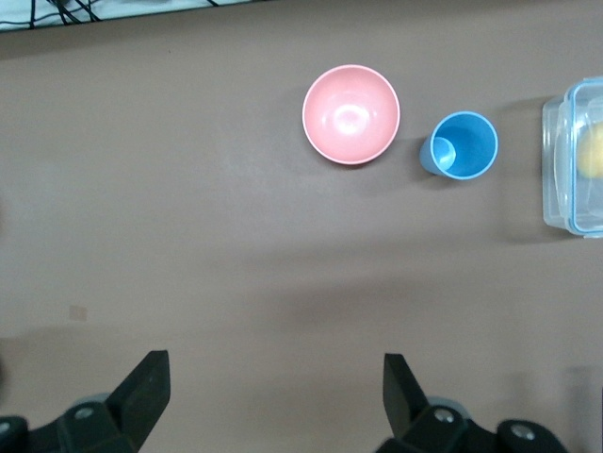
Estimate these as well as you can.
Do you know how wide the pink bowl at (350, 115) is? Use meters. Format: JSON Answer: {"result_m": 0.135}
From where this photo was taken, how far away is the pink bowl at (350, 115)? Use meters. Format: JSON Answer: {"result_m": 0.547}
From this vantage point, how far off is the blue cup at (459, 150)? Use meters. Format: JSON Answer: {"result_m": 0.537}
